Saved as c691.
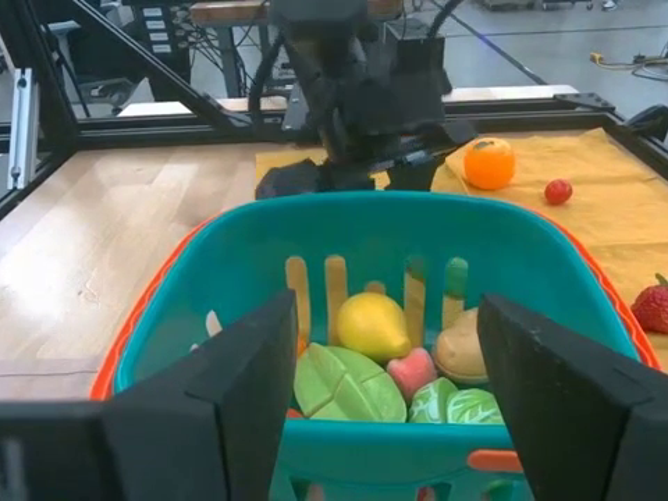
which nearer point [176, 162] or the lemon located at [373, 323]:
The lemon located at [373, 323]
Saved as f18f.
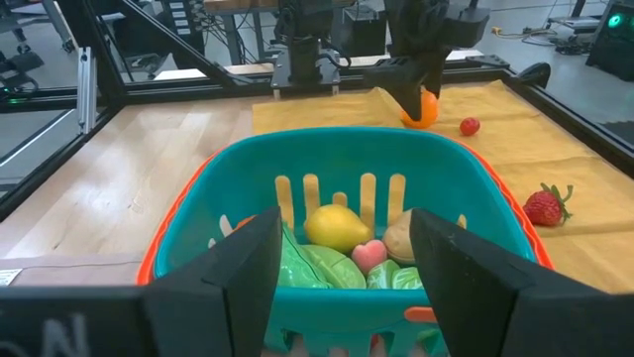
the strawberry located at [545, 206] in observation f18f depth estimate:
303 millimetres
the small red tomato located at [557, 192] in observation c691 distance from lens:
436 millimetres
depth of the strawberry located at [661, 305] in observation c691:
301 millimetres
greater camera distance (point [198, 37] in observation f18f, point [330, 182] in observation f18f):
Point [198, 37] in observation f18f
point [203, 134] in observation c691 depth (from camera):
587 millimetres
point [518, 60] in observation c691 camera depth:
3492 millimetres
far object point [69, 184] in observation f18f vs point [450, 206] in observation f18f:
Point [69, 184] in observation f18f
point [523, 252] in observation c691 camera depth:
266 millimetres
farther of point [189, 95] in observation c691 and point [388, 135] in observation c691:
Point [189, 95] in observation c691
